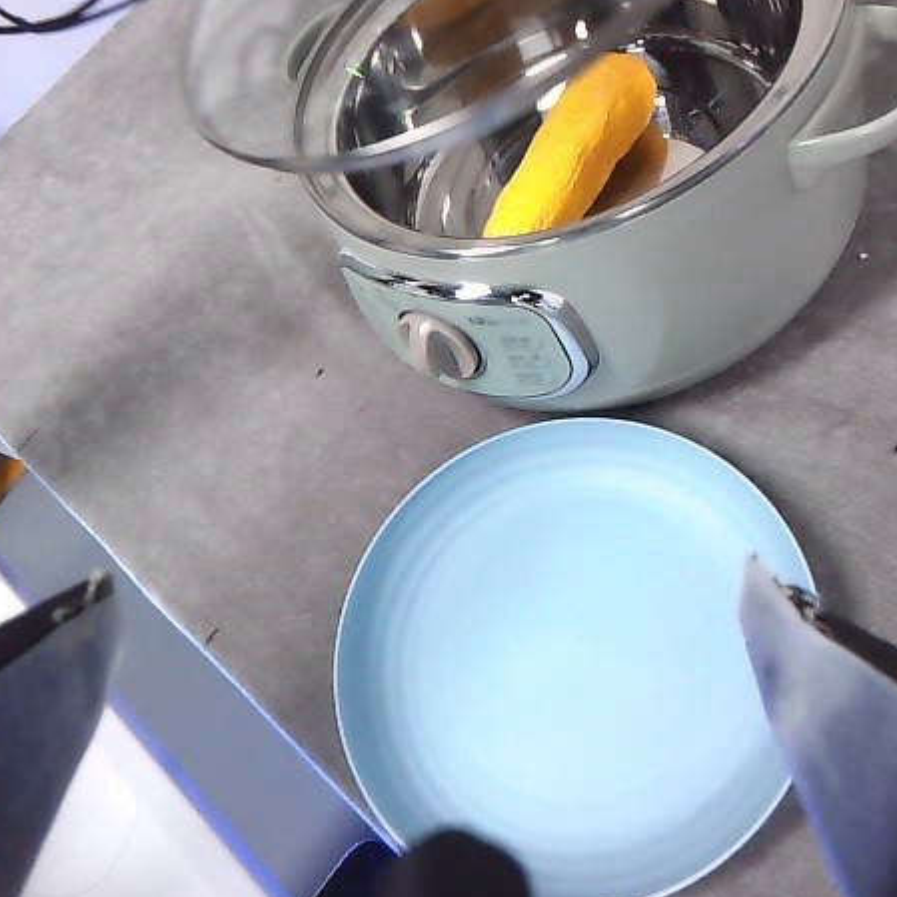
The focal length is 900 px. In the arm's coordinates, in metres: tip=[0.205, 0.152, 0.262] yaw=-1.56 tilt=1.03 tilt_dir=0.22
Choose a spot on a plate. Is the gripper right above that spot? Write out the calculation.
Plate: pixel (574, 648)
Where the gripper would land: (653, 873)
Gap right in the picture ≈ -0.022 m
Gap up in the picture ≈ 0.087 m
Picture right, in the arm's axes = (cos(yaw), sin(yaw)) = (cos(-1.56), sin(-1.56)) = (0.011, -1.000)
Picture up, in the arm's axes = (-sin(yaw), cos(yaw)) = (1.000, 0.011)
Move = gap right × picture right + gap up × picture up = -0.022 × (0.011, -1.000) + 0.087 × (1.000, 0.011) = (0.087, 0.023) m
Goal = tip + move = (0.205, 0.152) + (0.087, 0.023) = (0.292, 0.175) m
Length of the move = √(0.087² + 0.023²) = 0.090 m
Lined up (within 0.02 m)? 0.090 ≥ 0.02, so no
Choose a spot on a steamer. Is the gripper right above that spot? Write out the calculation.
Steamer: pixel (664, 288)
Where the gripper would land: (653, 873)
Gap right in the picture ≈ 0.041 m
Gap up in the picture ≈ 0.191 m
Picture right, in the arm's axes = (cos(yaw), sin(yaw)) = (cos(-1.56), sin(-1.56)) = (0.011, -1.000)
Picture up, in the arm's axes = (-sin(yaw), cos(yaw)) = (1.000, 0.011)
Move = gap right × picture right + gap up × picture up = 0.041 × (0.011, -1.000) + 0.191 × (1.000, 0.011) = (0.191, -0.039) m
Goal = tip + move = (0.205, 0.152) + (0.191, -0.039) = (0.396, 0.113) m
Length of the move = √(0.191² + (-0.039)²) = 0.195 m
Lined up (within 0.02 m)? 0.195 ≥ 0.02, so no
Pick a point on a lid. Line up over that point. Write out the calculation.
Lid: pixel (386, 68)
Where the gripper would land: (653, 873)
Gap right in the picture ≈ -0.071 m
Gap up in the picture ≈ 0.356 m
Picture right, in the arm's axes = (cos(yaw), sin(yaw)) = (cos(-1.56), sin(-1.56)) = (0.011, -1.000)
Picture up, in the arm's axes = (-sin(yaw), cos(yaw)) = (1.000, 0.011)
Move = gap right × picture right + gap up × picture up = -0.071 × (0.011, -1.000) + 0.356 × (1.000, 0.011) = (0.355, 0.075) m
Goal = tip + move = (0.205, 0.152) + (0.355, 0.075) = (0.560, 0.227) m
Length of the move = √(0.355² + 0.075²) = 0.363 m
Already lined up (within 0.02 m)? 0.363 ≥ 0.02, so no
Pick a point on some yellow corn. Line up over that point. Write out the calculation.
Yellow corn: pixel (574, 148)
Where the gripper would land: (653, 873)
Gap right in the picture ≈ 0.014 m (measured parallel to the ground, though from here the point appears left of the landing spot)
Gap up in the picture ≈ 0.292 m
Picture right, in the arm's axes = (cos(yaw), sin(yaw)) = (cos(-1.56), sin(-1.56)) = (0.011, -1.000)
Picture up, in the arm's axes = (-sin(yaw), cos(yaw)) = (1.000, 0.011)
Move = gap right × picture right + gap up × picture up = 0.014 × (0.011, -1.000) + 0.292 × (1.000, 0.011) = (0.292, -0.011) m
Goal = tip + move = (0.205, 0.152) + (0.292, -0.011) = (0.497, 0.141) m
Length of the move = √(0.292² + (-0.011)²) = 0.292 m
Already lined up (within 0.02 m)? 0.292 ≥ 0.02, so no
